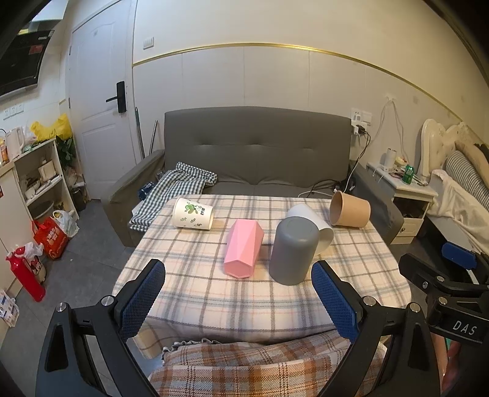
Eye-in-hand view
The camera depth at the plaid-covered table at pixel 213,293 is 284 mm.
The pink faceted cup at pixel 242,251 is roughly 57 mm across.
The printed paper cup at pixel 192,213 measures 60 mm across.
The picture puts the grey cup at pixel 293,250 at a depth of 255 mm.
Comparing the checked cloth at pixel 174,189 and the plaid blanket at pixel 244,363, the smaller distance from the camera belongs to the plaid blanket.
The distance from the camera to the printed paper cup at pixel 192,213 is 395 mm.
